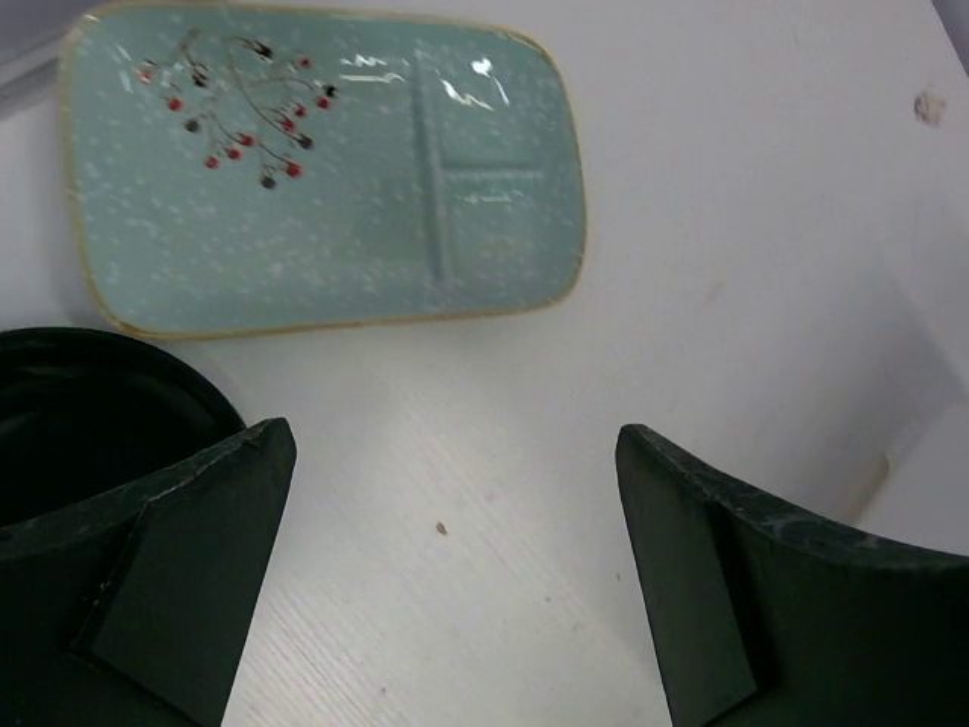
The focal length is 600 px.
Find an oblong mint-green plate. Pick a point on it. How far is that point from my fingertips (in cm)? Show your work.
Where the fingertips would meet: at (451, 436), depth ≈ 14.9 cm
Oblong mint-green plate: at (326, 167), depth ≈ 27.1 cm
Ahead = object depth - fingertip depth = 27.1 - 14.9 = 12.2 cm
Right of the fingertips ≈ -6.2 cm
Down from the fingertips ≈ -10.9 cm
Straight-line distance = √(ahead² + right² + down²) = √(12.2² + (-6.2)² + (-10.9)²) = 17.5 cm
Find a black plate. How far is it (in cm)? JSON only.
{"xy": [91, 409], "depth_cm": 23.6}
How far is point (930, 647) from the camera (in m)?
0.051
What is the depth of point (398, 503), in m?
0.286
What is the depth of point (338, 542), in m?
0.276
